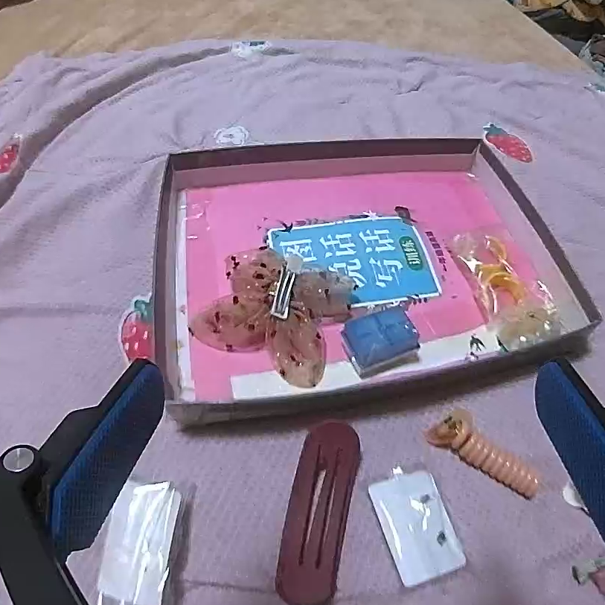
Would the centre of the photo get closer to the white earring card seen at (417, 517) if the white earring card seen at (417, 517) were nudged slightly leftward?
Yes
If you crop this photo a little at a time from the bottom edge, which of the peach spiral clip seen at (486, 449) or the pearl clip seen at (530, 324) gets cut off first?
The peach spiral clip
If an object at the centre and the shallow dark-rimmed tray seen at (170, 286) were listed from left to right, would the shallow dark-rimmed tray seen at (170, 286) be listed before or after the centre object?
Before
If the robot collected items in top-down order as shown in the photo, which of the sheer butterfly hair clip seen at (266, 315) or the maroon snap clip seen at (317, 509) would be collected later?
The maroon snap clip
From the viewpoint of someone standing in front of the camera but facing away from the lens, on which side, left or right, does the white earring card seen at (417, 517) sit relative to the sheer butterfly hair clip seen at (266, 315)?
Right
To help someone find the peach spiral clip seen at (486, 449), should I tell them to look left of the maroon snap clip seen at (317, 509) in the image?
No
